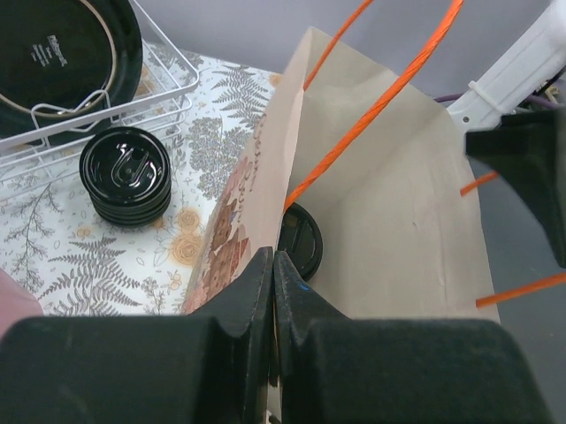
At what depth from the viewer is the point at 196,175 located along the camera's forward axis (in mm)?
480

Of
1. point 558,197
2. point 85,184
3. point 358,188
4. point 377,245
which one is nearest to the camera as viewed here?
point 558,197

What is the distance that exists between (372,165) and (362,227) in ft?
0.175

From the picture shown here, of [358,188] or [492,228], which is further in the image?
[492,228]

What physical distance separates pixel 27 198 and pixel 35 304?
0.452 ft

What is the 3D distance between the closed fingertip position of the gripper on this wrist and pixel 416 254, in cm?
13.3

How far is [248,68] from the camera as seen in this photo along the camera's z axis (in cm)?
62.2

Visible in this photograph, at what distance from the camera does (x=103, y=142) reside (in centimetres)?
36.2

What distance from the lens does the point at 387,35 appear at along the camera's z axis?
0.621 metres

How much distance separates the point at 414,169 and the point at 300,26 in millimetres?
451

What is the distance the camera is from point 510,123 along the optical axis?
0.542ft

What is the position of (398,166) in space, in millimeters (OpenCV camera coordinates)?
(97, -39, 275)

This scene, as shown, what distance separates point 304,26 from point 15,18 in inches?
16.78

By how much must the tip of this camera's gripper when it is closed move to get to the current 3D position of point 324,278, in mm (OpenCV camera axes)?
(47, 42, 179)

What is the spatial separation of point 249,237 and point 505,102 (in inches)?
13.54

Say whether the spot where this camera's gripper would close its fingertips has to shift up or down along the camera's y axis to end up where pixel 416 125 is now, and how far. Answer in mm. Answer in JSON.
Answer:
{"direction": "up", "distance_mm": 85}

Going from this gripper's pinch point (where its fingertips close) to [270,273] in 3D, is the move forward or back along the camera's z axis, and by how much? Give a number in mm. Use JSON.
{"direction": "back", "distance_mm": 37}

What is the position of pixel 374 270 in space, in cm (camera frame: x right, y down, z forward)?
(7.7, 4.4, 27.2)

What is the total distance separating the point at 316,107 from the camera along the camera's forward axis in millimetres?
261

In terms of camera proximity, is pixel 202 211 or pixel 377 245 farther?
pixel 202 211

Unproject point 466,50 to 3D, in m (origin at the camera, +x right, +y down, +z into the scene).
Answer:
(0.356, -0.308, 0.641)

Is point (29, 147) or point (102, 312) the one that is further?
point (29, 147)

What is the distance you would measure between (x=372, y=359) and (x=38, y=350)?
0.100 ft

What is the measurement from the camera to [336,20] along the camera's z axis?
1.945 ft

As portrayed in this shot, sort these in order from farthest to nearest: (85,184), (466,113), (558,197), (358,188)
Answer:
(466,113) → (85,184) → (358,188) → (558,197)

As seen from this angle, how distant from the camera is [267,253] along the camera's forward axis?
133 mm

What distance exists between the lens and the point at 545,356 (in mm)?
483
